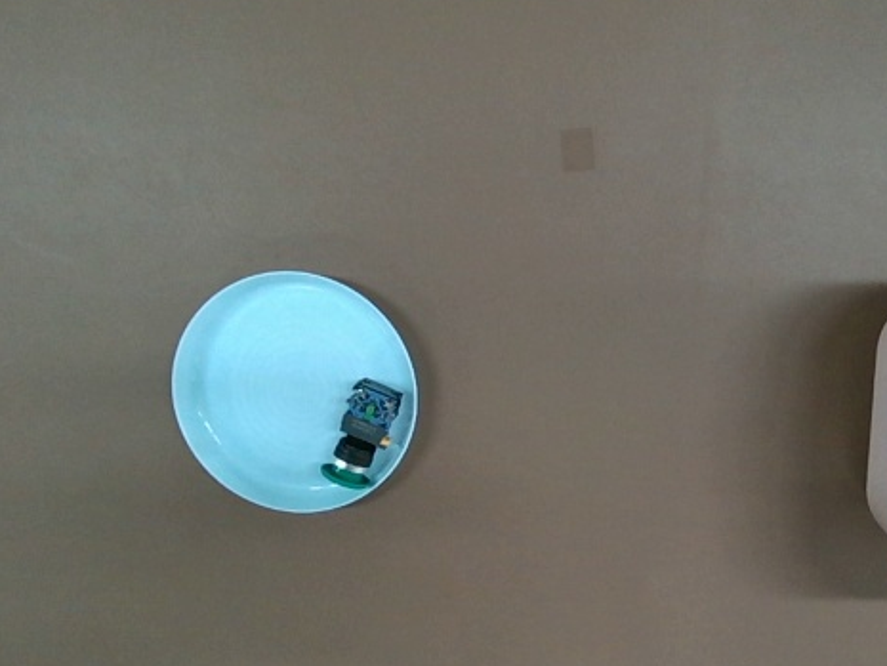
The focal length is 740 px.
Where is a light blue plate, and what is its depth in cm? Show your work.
Pixel: (271, 355)
Edge pixels: (172, 392), (416, 392)
Size in pixels = 416 - 172 = 244 px
Real size ≈ 18.4 cm
Depth = focal length × real size / size in pixels = 740 × 18.4 / 244 = 55.8 cm
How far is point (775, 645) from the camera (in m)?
0.613
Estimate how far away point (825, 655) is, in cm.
61.4
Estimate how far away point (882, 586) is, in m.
0.602
